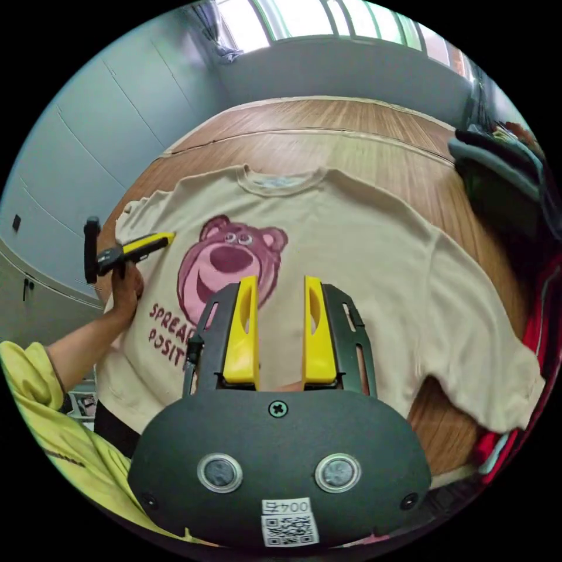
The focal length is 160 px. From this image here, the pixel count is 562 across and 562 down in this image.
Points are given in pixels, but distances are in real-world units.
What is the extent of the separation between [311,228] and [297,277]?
3.03 inches

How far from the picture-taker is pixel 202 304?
0.216 m

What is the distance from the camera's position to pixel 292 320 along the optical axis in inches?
7.28

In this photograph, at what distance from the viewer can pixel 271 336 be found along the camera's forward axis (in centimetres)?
18.3

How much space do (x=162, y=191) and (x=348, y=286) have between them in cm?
60.2

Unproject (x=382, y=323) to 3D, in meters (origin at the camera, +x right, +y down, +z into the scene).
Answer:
(0.113, 0.042, 0.160)

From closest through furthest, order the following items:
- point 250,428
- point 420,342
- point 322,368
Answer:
point 250,428 < point 322,368 < point 420,342

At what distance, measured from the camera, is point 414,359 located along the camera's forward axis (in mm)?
134

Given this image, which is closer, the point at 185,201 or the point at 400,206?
the point at 400,206

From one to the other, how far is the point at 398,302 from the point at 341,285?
0.075 m

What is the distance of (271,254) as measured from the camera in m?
0.220

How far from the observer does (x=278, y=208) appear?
0.246 meters

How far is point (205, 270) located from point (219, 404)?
0.225 metres

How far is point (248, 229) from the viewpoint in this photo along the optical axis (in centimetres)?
24.4

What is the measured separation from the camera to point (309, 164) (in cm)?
27.9

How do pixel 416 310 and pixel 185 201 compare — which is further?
pixel 185 201

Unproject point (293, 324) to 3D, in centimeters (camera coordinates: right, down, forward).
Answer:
(1.4, 4.4, 18.3)

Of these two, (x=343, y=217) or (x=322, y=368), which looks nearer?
(x=322, y=368)

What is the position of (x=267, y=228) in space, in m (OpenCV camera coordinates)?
(-0.022, -0.087, 0.237)

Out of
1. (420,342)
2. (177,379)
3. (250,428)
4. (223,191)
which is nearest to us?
(250,428)

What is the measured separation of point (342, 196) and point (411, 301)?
0.185 metres

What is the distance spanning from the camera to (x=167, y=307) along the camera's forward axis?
0.230 m

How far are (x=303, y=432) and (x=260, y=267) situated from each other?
195mm
